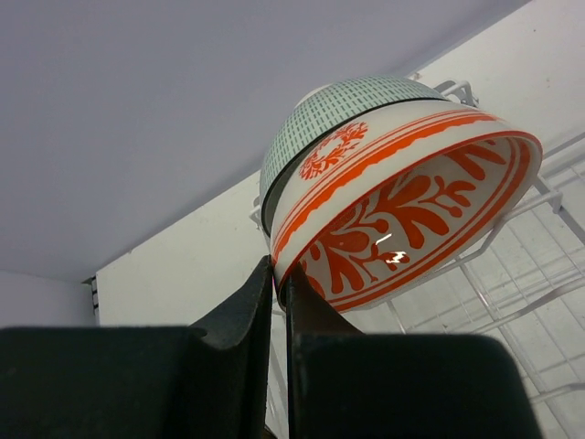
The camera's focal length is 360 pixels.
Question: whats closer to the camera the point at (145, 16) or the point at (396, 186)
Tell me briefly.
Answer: The point at (396, 186) is in front.

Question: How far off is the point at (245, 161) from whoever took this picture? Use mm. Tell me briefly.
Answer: Depth: 570 mm.

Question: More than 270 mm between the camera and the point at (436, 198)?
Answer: No.

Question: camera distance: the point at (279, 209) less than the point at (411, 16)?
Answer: Yes.

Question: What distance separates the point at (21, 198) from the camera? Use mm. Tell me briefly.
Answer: About 481 mm.

